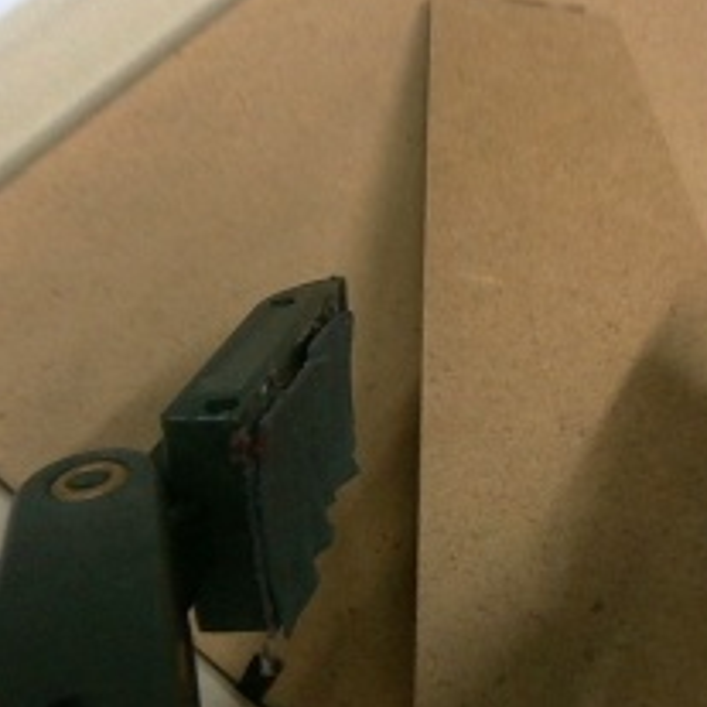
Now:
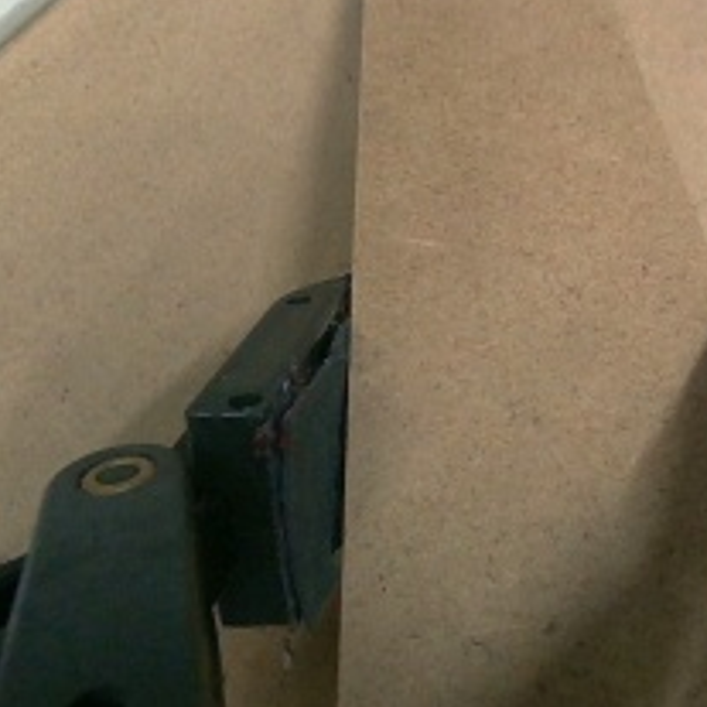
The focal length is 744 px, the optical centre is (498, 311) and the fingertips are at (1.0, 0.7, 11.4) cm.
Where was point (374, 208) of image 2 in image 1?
[441, 248]
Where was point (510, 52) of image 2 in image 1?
[555, 122]
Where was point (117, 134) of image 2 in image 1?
[207, 178]
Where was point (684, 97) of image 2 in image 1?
[700, 168]
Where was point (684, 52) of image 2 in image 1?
[701, 130]
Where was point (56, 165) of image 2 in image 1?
[152, 202]
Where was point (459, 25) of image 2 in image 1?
[511, 97]
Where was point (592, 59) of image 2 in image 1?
[625, 131]
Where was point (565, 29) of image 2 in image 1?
[601, 104]
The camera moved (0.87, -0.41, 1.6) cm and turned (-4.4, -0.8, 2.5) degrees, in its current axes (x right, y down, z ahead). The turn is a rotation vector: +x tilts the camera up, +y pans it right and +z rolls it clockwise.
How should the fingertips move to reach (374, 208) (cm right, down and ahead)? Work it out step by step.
In image 1: (441, 248)
Lens distortion: small
Without the rotation = (441, 248) rotated by (4.4, 0.8, -2.5) degrees = (447, 192)
Disparity in x = 447 - 374 = 73 px
Pixels from centre = 447 - 498 = -51 px
Depth = (focal length · move right - pixels from centre · move ahead) / disparity = (744 · 0.87 - (-51) · 1.6) / 73 = (647.28 - (-81.6)) / 73 = 728.88 / 73 = 10.0 cm
Right of the camera = (x - centre x) · depth / focal length = (374 - 498) · 10.0 / 744 = -1.7 cm
Down from the camera = (y - centre y) · depth / focal length = (208 - 311) · 10.0 / 744 = -1.4 cm
Offset = (right, down, depth) - fingertips = (-1.7, -1.4, 10.0) - (1.0, 0.7, 11.4) = (-2.7, -2.1, -1.4) cm
Would the fingertips close on that exact spot? no
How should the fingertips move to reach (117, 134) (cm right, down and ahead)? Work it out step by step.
In image 1: (207, 178)
Lens distortion: small
Without the rotation = (207, 178) rotated by (4.4, 0.8, -2.5) degrees = (207, 132)
Disparity in x = 207 - 117 = 90 px
Pixels from centre = 207 - 498 = -291 px
Depth = (focal length · move right - pixels from centre · move ahead) / disparity = (744 · 0.87 - (-291) · 1.6) / 90 = (647.28 - (-465.6)) / 90 = 1112.88 / 90 = 12.4 cm
Right of the camera = (x - centre x) · depth / focal length = (117 - 498) · 12.4 / 744 = -6.4 cm
Down from the camera = (y - centre y) · depth / focal length = (134 - 311) · 12.4 / 744 = -3.0 cm
Offset = (right, down, depth) - fingertips = (-6.4, -3.0, 12.4) - (1.0, 0.7, 11.4) = (-7.4, -3.7, 1.0) cm
Would the fingertips close on that exact spot? no
